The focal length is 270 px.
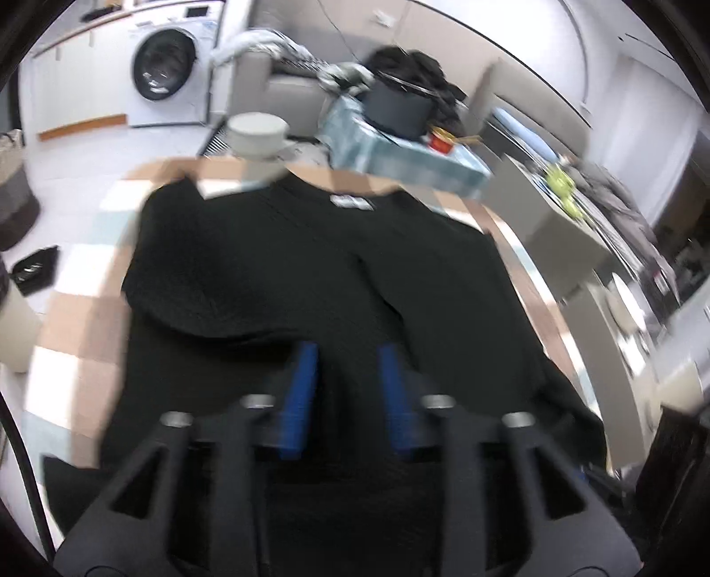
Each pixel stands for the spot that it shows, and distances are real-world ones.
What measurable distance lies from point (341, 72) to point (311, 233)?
5.247ft

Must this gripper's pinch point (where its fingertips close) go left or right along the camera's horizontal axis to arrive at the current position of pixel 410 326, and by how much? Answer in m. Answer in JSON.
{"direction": "right", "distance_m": 0.068}

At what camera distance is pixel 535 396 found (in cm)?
25.5

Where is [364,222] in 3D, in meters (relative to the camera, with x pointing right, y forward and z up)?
(0.025, 0.394, 0.083)

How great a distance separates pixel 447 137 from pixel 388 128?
0.898ft

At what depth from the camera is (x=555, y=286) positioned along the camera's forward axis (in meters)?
0.801

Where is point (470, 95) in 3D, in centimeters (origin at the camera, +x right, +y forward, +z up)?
(124.7, 209.7, 185.0)

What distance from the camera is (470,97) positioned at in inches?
83.44

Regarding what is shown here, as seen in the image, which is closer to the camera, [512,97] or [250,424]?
[250,424]

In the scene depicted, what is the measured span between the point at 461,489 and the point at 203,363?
0.708 ft

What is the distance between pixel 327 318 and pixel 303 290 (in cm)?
4.2

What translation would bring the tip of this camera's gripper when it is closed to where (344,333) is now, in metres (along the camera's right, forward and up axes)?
(-0.002, 0.119, -0.016)

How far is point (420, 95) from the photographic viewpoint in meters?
0.928

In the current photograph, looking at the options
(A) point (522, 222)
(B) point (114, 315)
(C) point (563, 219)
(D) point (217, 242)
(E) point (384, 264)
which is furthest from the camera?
(A) point (522, 222)

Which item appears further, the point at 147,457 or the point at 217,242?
the point at 217,242

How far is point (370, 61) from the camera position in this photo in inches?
66.98

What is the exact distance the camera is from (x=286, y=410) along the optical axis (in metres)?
0.077

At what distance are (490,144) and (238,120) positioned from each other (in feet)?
7.075

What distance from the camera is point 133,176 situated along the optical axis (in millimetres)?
340

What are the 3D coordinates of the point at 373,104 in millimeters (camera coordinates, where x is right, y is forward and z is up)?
(123, 1052, 790)

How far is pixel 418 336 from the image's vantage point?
0.277 meters

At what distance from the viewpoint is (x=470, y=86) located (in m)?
2.021

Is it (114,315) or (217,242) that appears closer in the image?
(114,315)

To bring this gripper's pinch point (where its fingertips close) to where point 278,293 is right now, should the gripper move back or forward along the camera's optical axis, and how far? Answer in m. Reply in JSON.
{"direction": "forward", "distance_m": 0.133}

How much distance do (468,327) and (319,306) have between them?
0.184 m

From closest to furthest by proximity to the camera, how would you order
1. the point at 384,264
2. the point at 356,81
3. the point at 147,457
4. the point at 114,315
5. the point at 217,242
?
the point at 147,457
the point at 114,315
the point at 217,242
the point at 384,264
the point at 356,81

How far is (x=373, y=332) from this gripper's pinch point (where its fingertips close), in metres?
0.134
